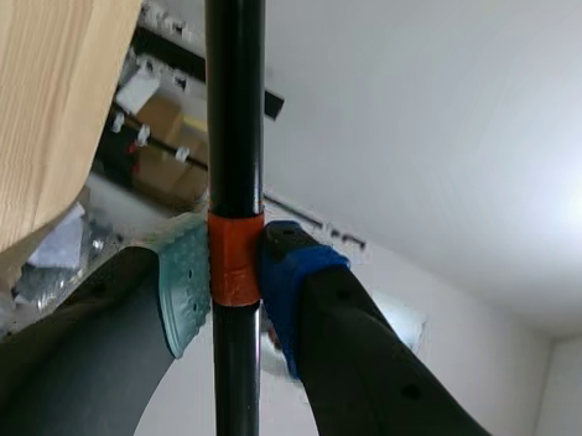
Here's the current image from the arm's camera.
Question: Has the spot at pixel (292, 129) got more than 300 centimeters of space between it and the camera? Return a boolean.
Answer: false

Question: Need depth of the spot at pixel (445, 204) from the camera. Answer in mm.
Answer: I'd estimate 1998 millimeters.

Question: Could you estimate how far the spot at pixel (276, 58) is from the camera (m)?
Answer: 1.729 meters or so.

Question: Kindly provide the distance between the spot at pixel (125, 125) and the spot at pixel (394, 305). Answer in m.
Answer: It comes to 1.556 meters.

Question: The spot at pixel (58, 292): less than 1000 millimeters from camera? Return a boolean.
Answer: false

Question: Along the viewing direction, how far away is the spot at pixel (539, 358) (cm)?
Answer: It's about 248.0 centimeters away.

